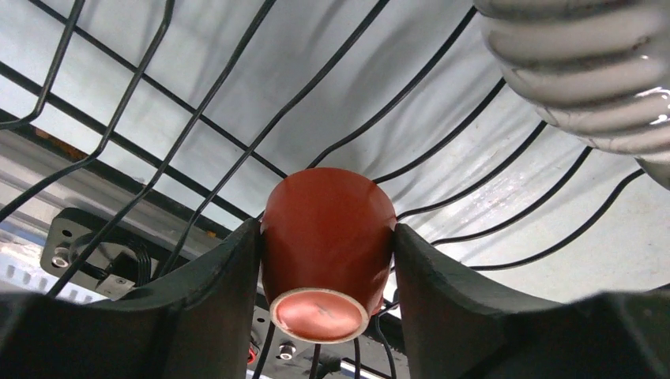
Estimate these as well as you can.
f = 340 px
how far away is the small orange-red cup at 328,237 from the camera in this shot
The depth is 11.9 centimetres.
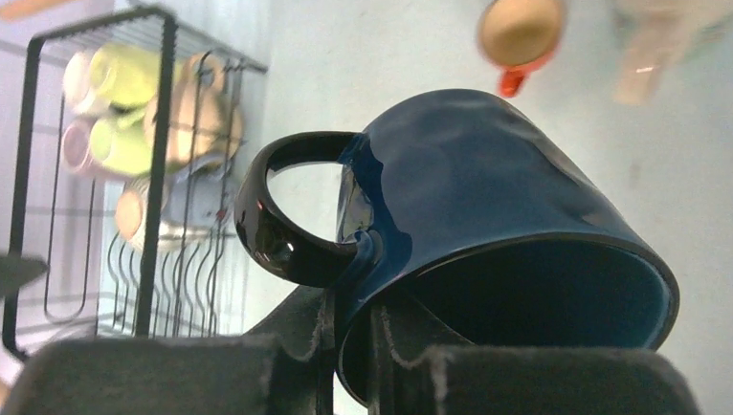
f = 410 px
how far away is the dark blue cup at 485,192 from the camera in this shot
The depth is 10.4 centimetres.
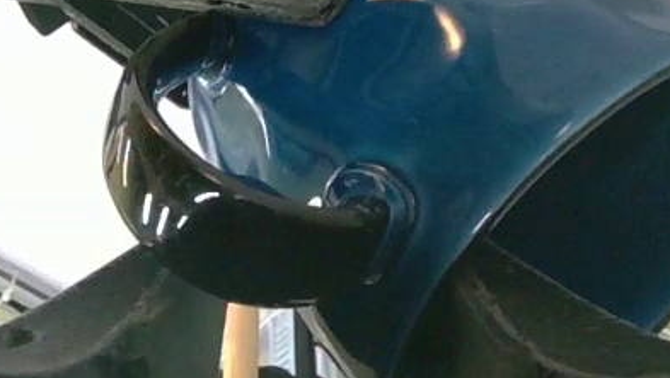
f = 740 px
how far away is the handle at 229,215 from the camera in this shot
The depth is 9.3 centimetres.
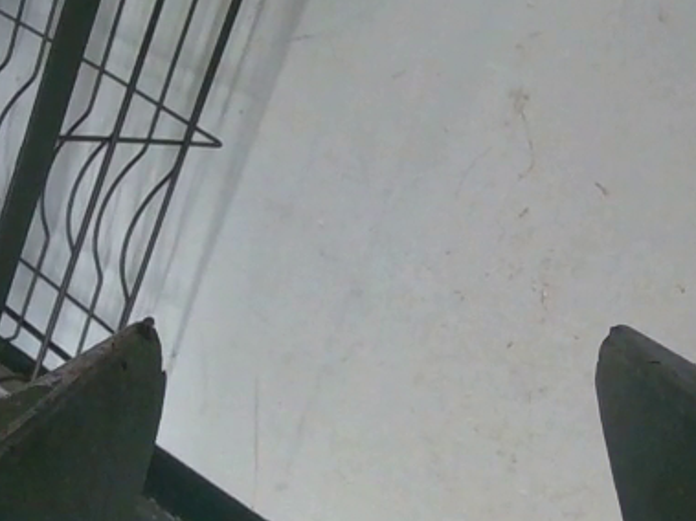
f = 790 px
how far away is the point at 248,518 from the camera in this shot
The depth is 46.3 centimetres.
